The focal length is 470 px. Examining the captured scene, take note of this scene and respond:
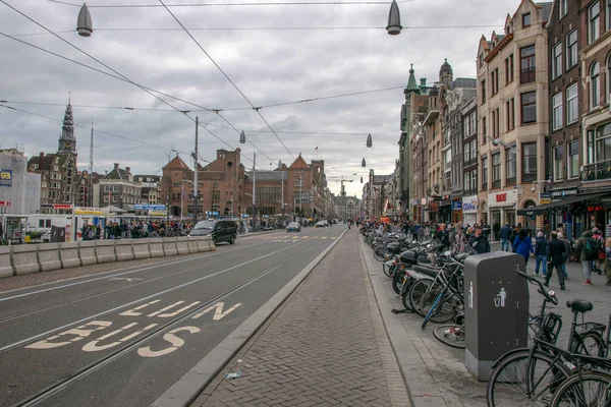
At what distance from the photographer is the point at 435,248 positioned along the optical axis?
41.7 ft

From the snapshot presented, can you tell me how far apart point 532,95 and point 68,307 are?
28.6 meters

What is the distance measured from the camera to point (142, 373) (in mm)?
5352

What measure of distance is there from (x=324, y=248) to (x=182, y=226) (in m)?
26.2

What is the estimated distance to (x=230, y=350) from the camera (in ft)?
20.3

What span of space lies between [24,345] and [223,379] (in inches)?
122

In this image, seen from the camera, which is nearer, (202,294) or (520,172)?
(202,294)

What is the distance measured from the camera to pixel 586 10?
72.1ft

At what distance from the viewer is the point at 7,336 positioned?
6859 mm

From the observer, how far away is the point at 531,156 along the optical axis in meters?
29.0

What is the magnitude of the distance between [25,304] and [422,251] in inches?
355

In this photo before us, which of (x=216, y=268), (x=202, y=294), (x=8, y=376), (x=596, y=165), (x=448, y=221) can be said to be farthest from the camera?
(x=448, y=221)

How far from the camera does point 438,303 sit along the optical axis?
25.1 feet

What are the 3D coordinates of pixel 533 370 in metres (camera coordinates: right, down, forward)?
(1.97, 1.45, 4.04)

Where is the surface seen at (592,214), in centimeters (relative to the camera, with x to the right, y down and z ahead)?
(1307, 49, 2130)

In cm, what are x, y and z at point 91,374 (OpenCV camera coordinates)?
(-242, 194, 527)

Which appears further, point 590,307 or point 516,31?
point 516,31

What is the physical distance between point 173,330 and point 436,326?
4367 mm

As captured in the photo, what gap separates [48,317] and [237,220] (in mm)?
64918

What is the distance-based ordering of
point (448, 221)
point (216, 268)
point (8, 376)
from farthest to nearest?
point (448, 221) → point (216, 268) → point (8, 376)

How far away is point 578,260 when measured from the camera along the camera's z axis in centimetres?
1902

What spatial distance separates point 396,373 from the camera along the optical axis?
558 centimetres

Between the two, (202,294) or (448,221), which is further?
(448,221)
